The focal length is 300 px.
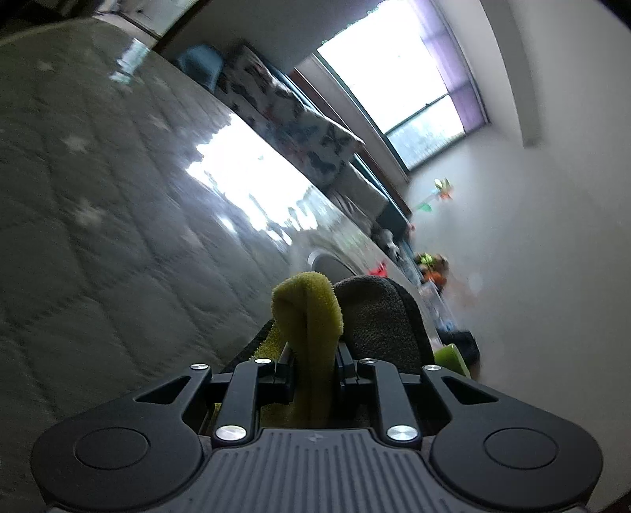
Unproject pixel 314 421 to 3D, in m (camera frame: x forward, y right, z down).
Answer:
(0.113, -0.001, 0.059)

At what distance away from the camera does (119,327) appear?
12.8 centimetres

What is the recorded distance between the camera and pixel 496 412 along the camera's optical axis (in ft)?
0.198

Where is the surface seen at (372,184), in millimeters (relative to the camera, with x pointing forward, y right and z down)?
(2194, 428, -750)

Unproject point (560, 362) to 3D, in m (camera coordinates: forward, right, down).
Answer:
(1.509, 1.754, 0.589)

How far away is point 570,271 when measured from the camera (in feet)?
5.469

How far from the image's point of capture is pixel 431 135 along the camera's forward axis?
2.847 m

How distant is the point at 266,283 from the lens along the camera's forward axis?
270 millimetres

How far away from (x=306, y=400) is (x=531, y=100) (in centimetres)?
319.7

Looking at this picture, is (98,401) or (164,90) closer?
(98,401)

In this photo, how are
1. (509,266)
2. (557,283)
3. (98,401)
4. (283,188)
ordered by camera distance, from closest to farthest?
(98,401) → (283,188) → (557,283) → (509,266)

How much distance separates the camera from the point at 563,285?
1.682 meters

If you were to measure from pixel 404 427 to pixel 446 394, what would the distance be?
0.063ft

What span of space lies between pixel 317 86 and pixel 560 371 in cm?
302.8

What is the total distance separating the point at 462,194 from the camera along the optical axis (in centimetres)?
261.4

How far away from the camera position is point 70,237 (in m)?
0.122

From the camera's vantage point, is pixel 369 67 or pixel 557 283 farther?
pixel 369 67

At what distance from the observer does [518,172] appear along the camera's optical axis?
2.249 meters

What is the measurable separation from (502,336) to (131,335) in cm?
239.6

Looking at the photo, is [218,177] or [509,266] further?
[509,266]

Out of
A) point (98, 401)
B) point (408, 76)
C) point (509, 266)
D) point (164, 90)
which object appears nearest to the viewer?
point (98, 401)

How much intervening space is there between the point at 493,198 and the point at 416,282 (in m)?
1.151

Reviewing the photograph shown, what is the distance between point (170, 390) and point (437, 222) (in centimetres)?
296.5
